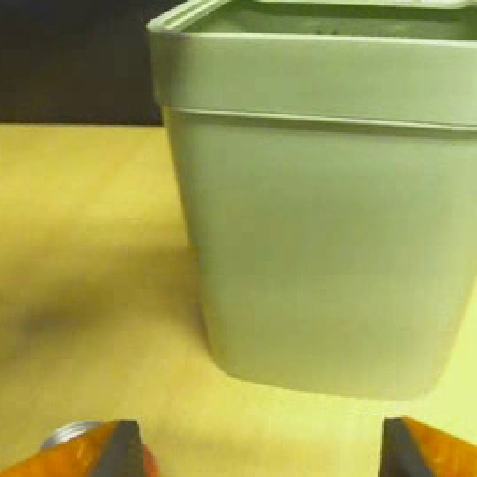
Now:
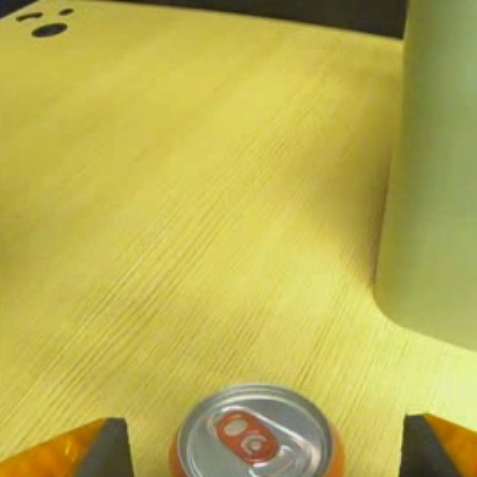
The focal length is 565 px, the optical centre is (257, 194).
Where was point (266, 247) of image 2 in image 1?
[130, 330]
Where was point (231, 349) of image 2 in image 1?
[107, 413]
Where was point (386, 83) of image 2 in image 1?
hidden
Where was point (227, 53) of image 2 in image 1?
[93, 163]
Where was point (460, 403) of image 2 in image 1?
[297, 436]
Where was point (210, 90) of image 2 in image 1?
[78, 199]
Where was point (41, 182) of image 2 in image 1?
out of view
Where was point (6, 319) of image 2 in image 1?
out of view
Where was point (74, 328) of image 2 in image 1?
out of view
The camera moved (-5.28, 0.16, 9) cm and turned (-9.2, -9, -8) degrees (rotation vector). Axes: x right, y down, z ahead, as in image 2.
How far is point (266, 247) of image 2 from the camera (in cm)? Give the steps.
Same point in image 1: (130, 330)
Lens distortion: too large to triangulate
Depth by eye ≈ 40.1 cm
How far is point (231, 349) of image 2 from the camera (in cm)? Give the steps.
Same point in image 1: (107, 413)
Lens distortion: too large to triangulate
Depth by eye ≈ 32.8 cm
